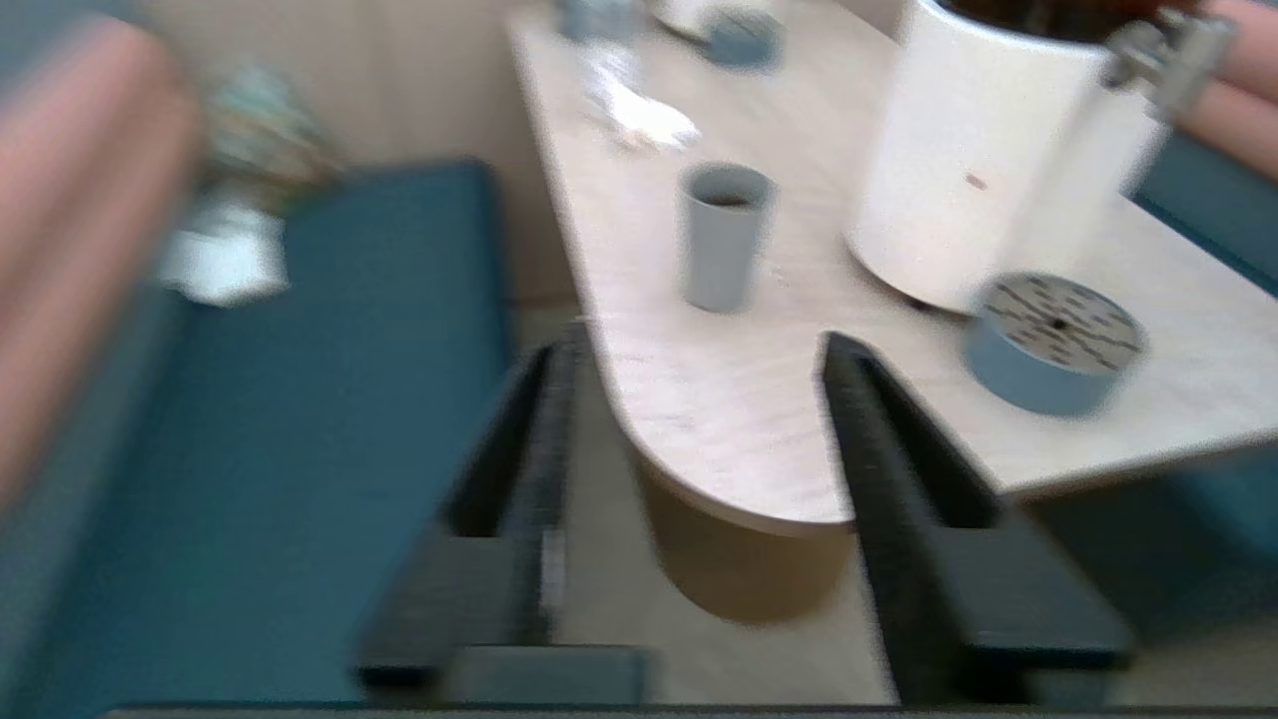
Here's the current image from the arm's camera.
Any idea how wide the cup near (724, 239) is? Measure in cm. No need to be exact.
About 7 cm, judging by the image.
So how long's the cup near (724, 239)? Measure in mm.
131 mm.
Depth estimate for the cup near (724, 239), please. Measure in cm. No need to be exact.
Looks like 54 cm.
